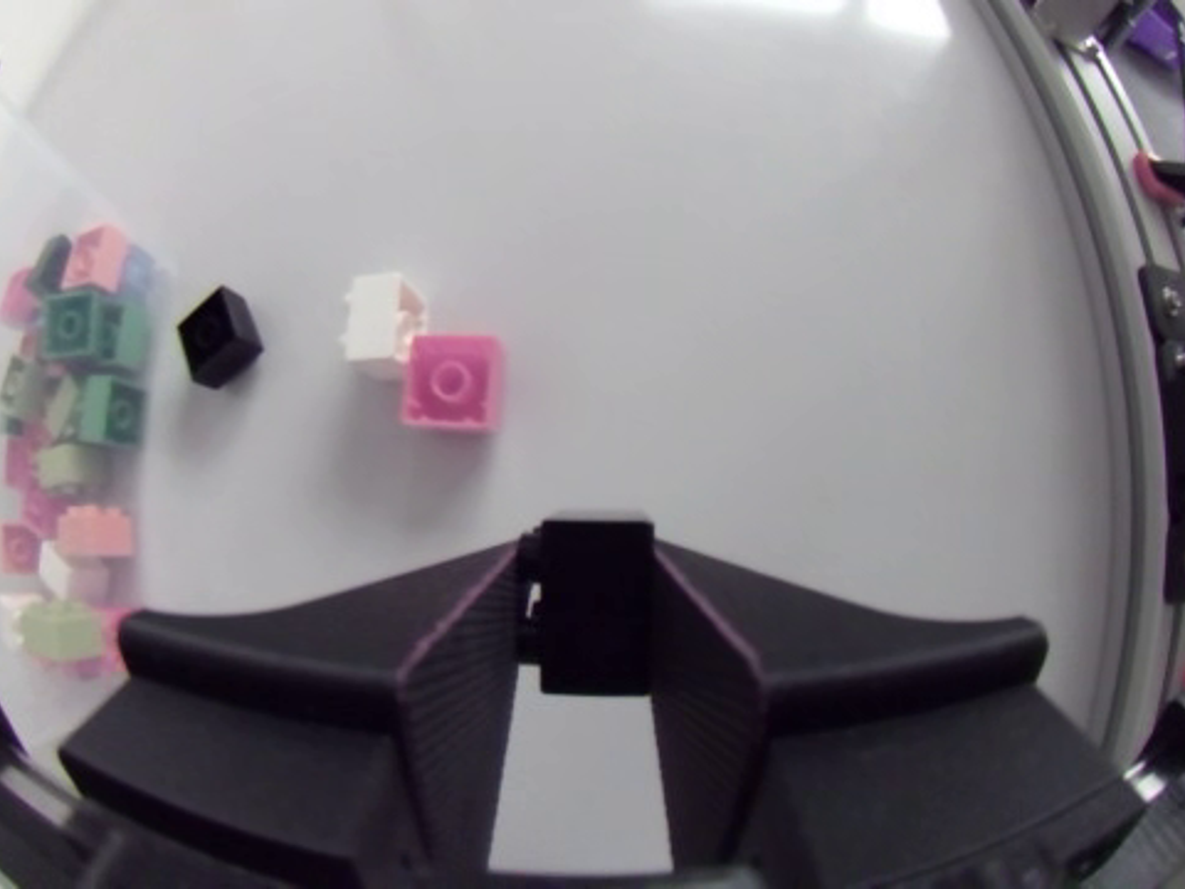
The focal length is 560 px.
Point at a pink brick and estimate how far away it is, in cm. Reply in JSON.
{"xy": [453, 381], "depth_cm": 19.4}
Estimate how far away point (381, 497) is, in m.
0.204
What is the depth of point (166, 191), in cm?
24.8
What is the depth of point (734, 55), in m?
0.233
